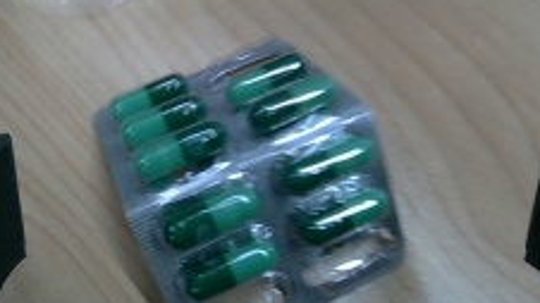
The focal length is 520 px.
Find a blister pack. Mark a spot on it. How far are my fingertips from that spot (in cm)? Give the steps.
Where the fingertips would meet: at (267, 151), depth ≈ 11.2 cm
Blister pack: at (259, 194), depth ≈ 11.4 cm
Forward = object depth − fingertip depth = 11.4 − 11.2 = 0.2 cm
Right of the fingertips ≈ -0.2 cm
Down from the fingertips ≈ 1.0 cm
Distance = √(forward² + right² + down²) = √(0.2² + (-0.2)² + 1.0²) = 1.0 cm
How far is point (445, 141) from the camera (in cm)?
14.1
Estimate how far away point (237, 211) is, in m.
0.112
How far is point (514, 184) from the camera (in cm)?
13.6
